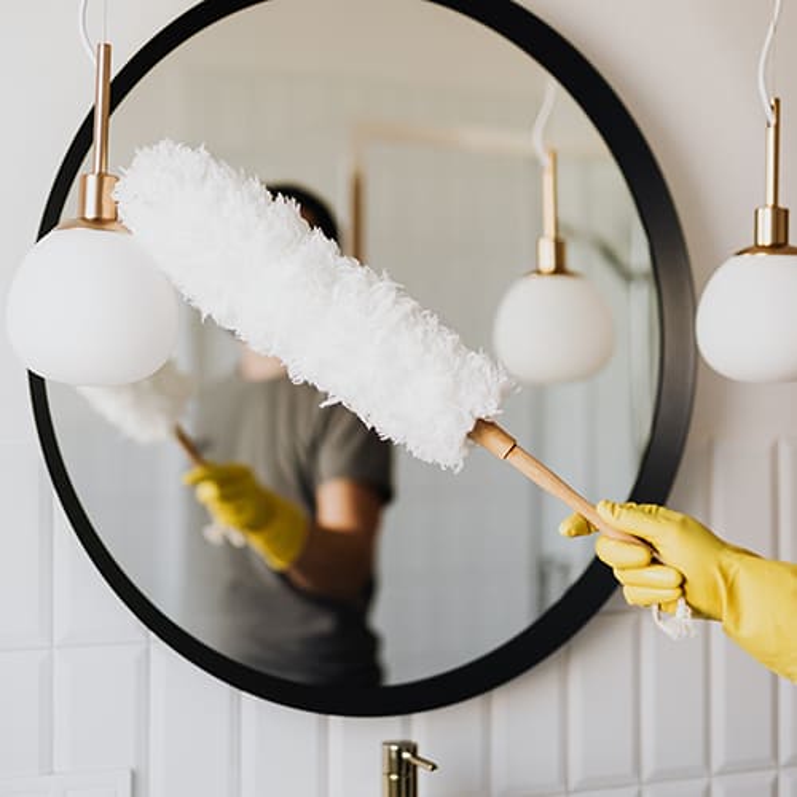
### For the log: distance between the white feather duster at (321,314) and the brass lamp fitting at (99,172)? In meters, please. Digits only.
0.2

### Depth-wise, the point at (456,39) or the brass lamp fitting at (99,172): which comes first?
brass lamp fitting at (99,172)

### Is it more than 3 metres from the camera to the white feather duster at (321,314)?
No

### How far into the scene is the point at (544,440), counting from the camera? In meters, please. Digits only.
2.0

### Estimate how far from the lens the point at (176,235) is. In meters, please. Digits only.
1.6

